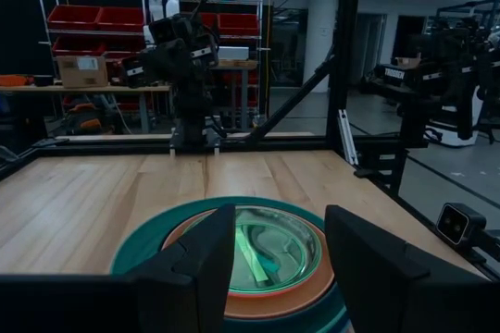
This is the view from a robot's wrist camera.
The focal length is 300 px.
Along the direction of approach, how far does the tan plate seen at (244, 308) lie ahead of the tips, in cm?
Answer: 10.3 cm more.
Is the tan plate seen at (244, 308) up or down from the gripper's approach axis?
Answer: To aim directly at the tan plate seen at (244, 308), the end effector must shift, in its own frame, down.
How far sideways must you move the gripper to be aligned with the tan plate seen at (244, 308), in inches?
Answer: Roughly 0.9 in left for the tan plate seen at (244, 308).
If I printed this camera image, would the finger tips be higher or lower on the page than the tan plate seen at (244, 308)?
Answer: The finger tips are higher in the camera image.
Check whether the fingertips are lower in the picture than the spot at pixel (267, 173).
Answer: Yes.
